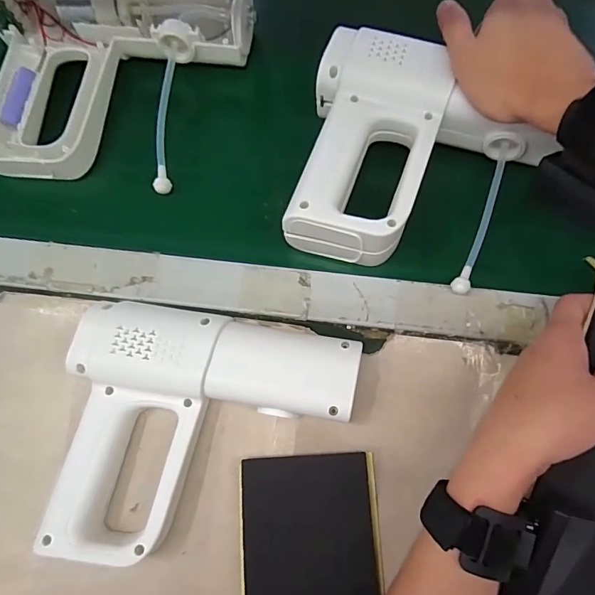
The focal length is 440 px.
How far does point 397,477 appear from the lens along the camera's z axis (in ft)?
0.989

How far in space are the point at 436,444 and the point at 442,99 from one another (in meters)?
0.261

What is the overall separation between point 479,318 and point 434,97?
6.79 inches

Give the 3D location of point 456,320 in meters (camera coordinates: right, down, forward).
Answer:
(0.126, 0.020, 0.336)

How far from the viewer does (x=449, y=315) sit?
33.8 cm

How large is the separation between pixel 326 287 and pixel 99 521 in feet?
0.769

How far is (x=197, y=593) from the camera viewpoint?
29.6cm

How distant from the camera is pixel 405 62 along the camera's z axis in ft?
1.138

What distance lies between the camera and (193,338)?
32.5 cm

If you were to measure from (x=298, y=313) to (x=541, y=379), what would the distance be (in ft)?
0.584

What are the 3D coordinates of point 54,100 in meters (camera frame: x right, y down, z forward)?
(-0.206, -0.165, 0.410)

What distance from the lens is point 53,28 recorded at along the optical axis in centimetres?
43.5

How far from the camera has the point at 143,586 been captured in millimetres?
296

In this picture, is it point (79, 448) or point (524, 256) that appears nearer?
point (79, 448)

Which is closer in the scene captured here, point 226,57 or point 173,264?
point 173,264

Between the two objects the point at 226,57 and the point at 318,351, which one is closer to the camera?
the point at 318,351

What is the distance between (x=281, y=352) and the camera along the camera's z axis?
12.79 inches

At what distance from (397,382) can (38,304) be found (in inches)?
11.35

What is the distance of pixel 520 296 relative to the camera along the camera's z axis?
1.103ft

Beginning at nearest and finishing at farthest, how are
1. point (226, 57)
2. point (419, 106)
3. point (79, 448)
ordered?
point (79, 448) → point (419, 106) → point (226, 57)

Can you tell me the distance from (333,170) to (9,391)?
11.93 inches

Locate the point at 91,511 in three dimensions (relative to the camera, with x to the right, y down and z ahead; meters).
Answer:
(-0.141, 0.149, 0.300)

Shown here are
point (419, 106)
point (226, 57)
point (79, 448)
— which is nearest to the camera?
point (79, 448)
